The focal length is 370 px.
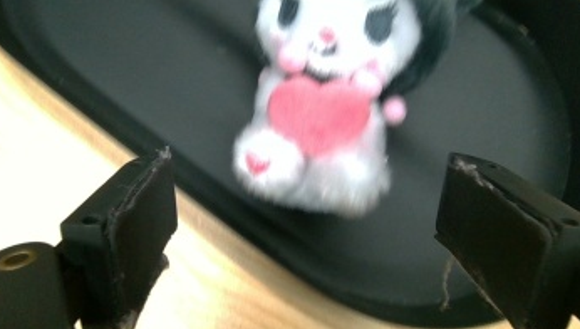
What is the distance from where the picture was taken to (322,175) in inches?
4.52

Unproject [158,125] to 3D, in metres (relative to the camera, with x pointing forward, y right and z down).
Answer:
(0.161, -0.059, -0.018)

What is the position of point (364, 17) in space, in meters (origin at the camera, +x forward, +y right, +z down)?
(0.119, 0.024, -0.048)

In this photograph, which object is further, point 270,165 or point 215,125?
point 215,125

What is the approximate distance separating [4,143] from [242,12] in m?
0.124

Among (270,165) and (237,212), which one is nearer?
(270,165)

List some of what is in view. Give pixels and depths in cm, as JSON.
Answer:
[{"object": "black oval tray", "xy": [89, 61], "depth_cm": 16.4}, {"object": "small plush toy", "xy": [324, 86], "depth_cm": 11.8}]

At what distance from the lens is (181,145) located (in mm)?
161

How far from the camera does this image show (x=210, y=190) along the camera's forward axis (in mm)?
158

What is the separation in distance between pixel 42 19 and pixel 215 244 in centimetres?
13.4

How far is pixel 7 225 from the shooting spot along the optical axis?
155 mm

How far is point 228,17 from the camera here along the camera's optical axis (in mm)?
168

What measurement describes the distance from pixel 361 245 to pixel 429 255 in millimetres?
30

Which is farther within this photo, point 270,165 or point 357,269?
point 357,269

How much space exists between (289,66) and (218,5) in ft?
0.234

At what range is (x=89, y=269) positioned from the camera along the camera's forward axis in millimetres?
64

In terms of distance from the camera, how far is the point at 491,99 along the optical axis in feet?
0.547

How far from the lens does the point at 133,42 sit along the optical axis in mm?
165
